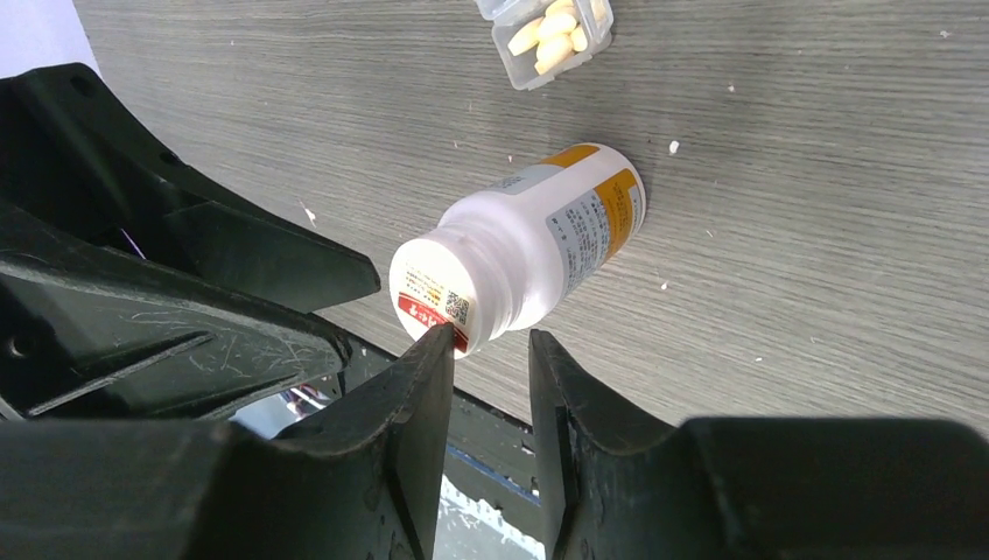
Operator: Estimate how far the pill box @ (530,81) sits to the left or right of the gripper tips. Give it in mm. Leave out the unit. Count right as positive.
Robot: +16
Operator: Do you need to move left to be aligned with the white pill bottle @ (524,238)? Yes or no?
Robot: No.
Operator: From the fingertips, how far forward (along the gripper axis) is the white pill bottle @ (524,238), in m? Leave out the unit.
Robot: 0.026
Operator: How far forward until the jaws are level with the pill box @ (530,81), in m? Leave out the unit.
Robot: 0.109
